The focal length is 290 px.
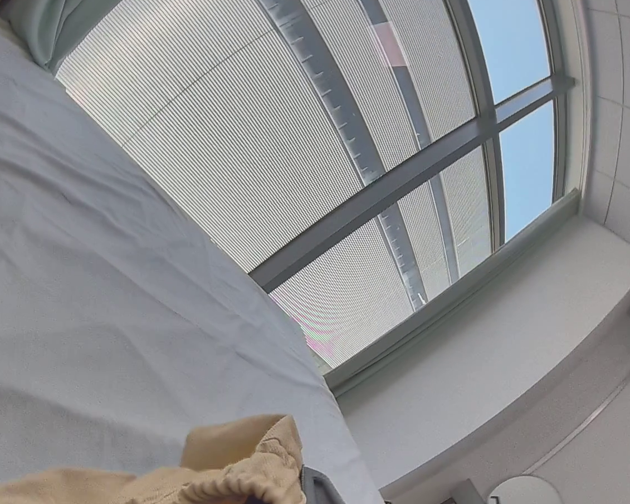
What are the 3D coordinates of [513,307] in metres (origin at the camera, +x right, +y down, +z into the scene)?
(1.450, 0.328, 1.860)

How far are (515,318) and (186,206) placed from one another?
2162 mm

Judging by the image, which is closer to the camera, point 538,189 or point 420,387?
point 420,387

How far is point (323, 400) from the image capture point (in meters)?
1.009

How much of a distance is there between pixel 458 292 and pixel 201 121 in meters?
1.855

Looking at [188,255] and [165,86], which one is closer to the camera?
[188,255]

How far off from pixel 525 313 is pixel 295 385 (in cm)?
184.0

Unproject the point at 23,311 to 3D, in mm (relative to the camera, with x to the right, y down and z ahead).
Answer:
(-304, 43, 210)

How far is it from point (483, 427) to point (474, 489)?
512mm

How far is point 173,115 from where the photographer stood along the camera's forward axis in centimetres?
100.2

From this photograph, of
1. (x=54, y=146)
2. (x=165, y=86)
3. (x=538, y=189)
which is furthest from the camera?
(x=538, y=189)

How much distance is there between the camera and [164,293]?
1.714 ft

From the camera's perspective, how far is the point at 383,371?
6.370ft

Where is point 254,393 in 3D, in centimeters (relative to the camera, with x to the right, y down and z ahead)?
(-13.1, 30.3, 56.5)

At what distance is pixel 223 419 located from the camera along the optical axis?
0.399 m

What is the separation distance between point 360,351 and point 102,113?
1933 mm

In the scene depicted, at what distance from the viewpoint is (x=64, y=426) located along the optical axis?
0.561 feet

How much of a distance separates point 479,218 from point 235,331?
6.140ft

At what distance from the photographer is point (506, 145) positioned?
175.1 centimetres

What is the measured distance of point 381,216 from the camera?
1.557 m

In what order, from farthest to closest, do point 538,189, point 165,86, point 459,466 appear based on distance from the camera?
point 538,189
point 459,466
point 165,86

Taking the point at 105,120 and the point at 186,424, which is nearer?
the point at 186,424

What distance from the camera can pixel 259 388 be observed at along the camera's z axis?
60.8cm
